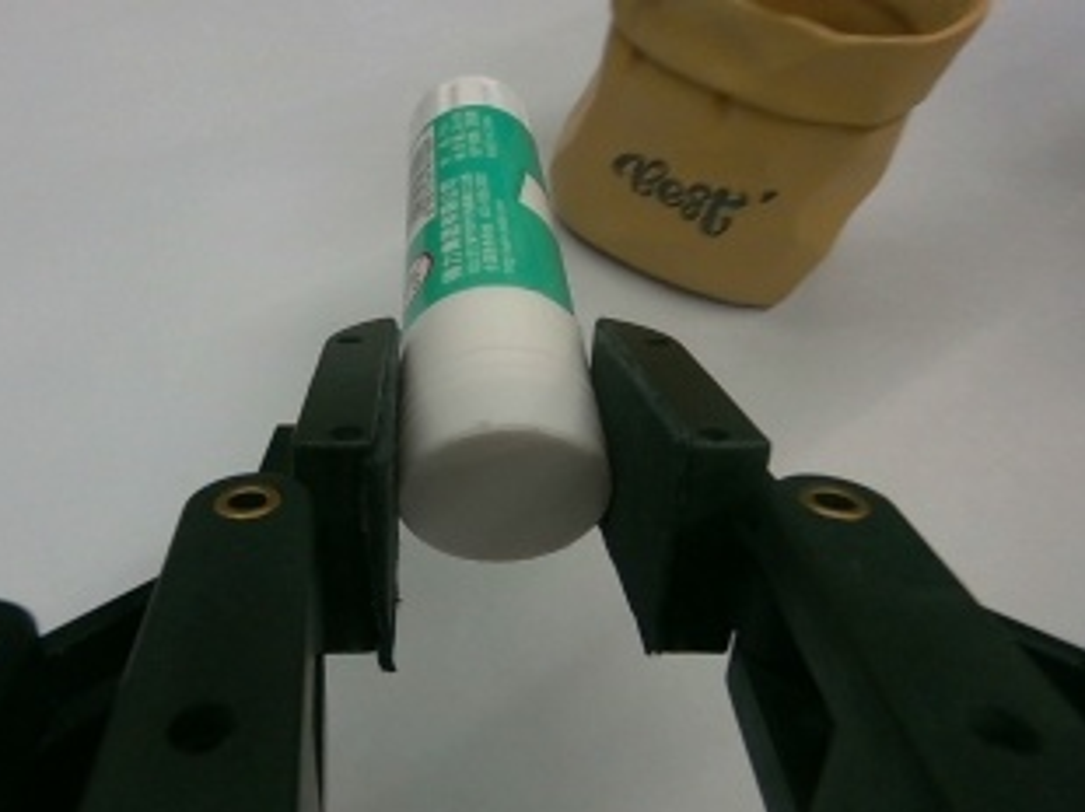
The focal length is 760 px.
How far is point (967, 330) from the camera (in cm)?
20.9
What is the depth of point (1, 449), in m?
0.176
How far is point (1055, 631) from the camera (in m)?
0.160
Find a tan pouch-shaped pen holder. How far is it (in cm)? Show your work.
Location: (754, 96)
Opposite edges: (606, 53), (882, 164)
Apparent size = √((882 - 606)² + (164 - 53)²) = 297 px
True size ≈ 6.9 cm
Depth = focal length × true size / apparent size = 760 × 6.9 / 297 = 17.7 cm
